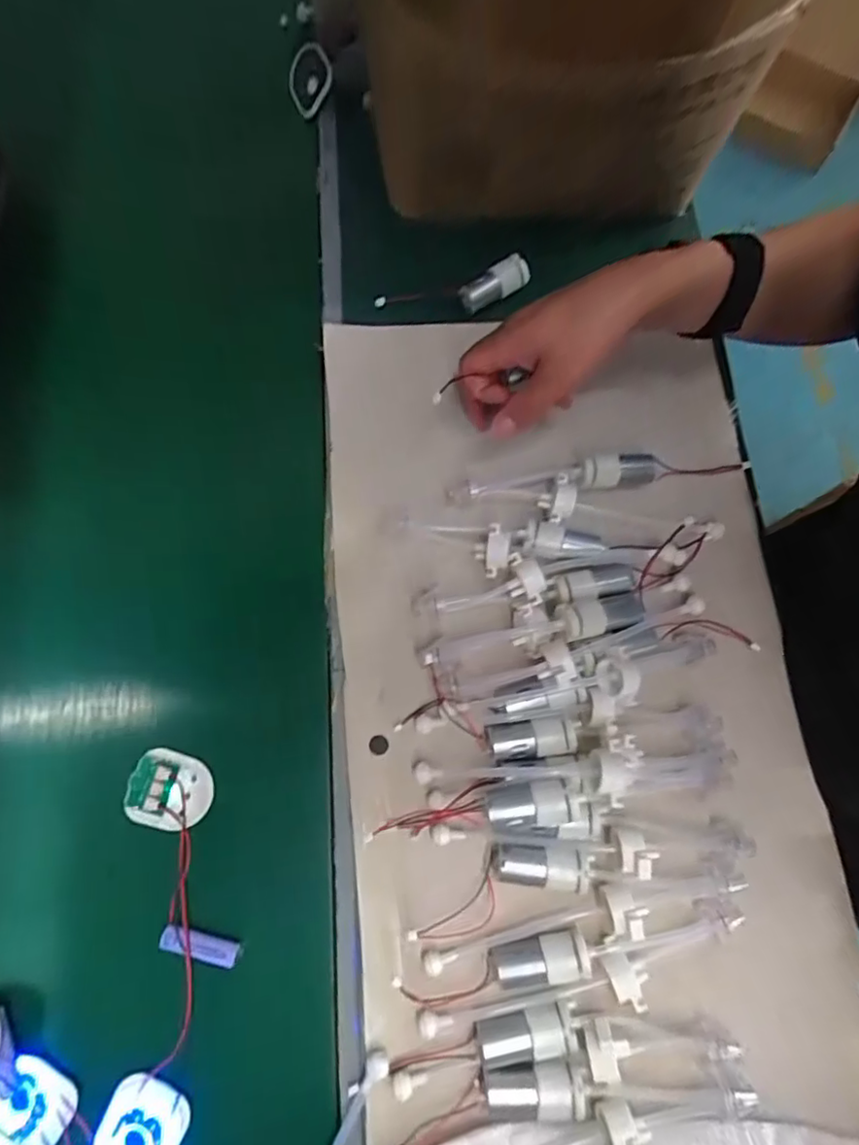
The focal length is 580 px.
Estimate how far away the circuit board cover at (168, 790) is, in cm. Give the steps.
Endpoints: (124, 796), (214, 796)
True size ≈ 6.3 cm
Apparent size = 214 - 124 = 90 px
Distance from the camera = focal length × true size / apparent size = 580 × 6.3 / 90 = 40.6 cm
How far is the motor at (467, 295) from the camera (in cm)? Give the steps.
Endpoints: (375, 308), (526, 260)
True size ≈ 13.2 cm
Apparent size = √((526 - 375)² + (308 - 260)²) = 158 px
Distance from the camera = focal length × true size / apparent size = 580 × 13.2 / 158 = 48.5 cm
